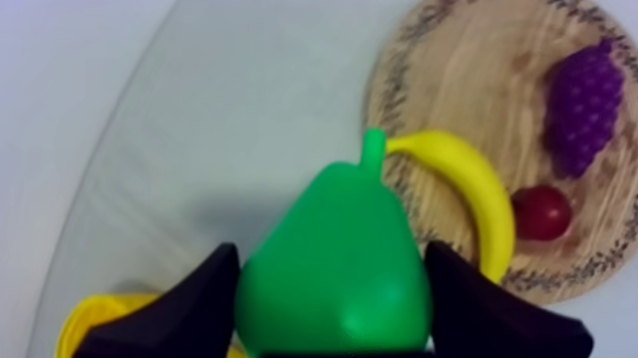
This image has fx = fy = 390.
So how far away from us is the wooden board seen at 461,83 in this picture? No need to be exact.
13 inches.

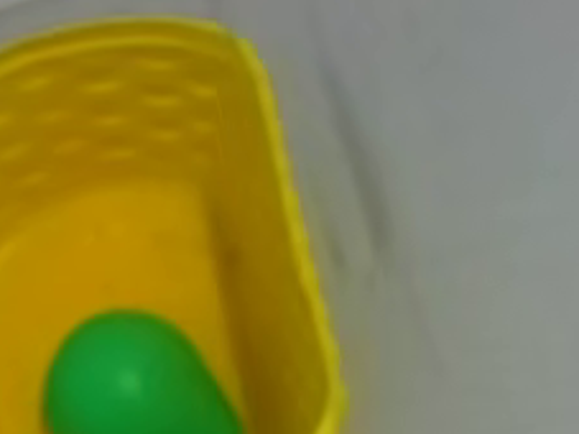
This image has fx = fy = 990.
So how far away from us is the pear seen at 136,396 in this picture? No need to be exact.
15 inches.

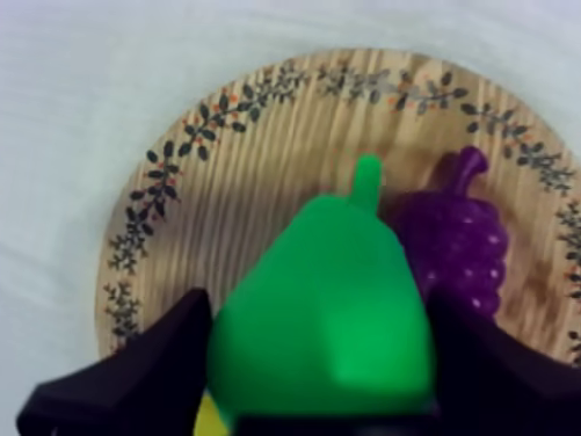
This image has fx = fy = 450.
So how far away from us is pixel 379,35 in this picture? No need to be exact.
9 inches.

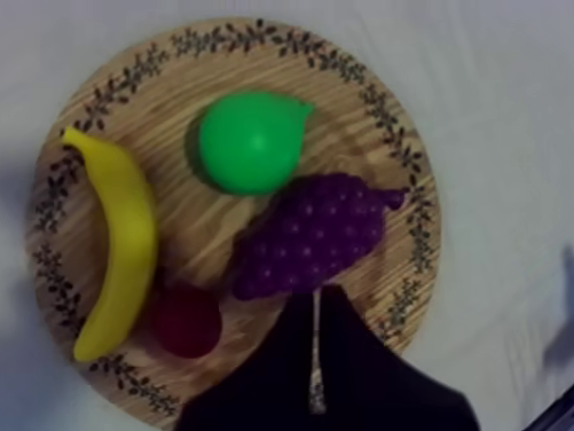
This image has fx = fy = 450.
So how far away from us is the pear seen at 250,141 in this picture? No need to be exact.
11 inches.

